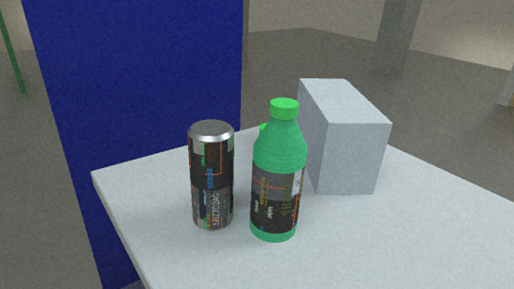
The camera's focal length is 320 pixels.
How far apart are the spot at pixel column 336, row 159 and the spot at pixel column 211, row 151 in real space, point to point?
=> 19.5 cm
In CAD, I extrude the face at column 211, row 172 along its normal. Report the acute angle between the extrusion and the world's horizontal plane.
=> 0°
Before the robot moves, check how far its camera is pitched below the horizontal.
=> 28°
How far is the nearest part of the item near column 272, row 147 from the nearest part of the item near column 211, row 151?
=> 2.3 cm
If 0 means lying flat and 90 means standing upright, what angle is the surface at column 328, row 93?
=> 0°
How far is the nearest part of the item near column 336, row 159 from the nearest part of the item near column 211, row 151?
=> 13.3 cm
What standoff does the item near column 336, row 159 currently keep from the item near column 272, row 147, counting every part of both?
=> 6.7 cm
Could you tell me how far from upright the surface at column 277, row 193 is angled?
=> 0°
